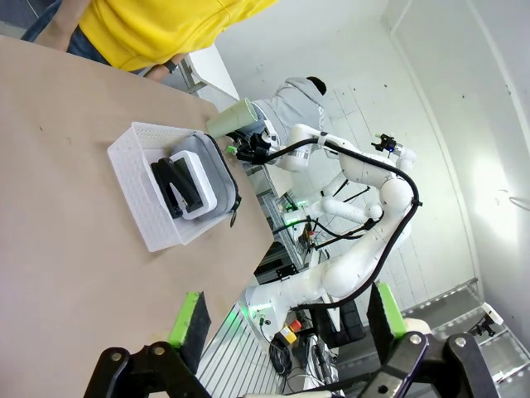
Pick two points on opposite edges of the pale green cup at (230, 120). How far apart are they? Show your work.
Physical span ≈ 7.5 cm
Edge pixels: (225, 110), (235, 130)
Span in the image = sqrt((235 - 225)^2 + (130 - 110)^2) = 22 px
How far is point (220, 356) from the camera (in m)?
0.738
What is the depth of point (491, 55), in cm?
161.0
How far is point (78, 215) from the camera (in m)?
0.358
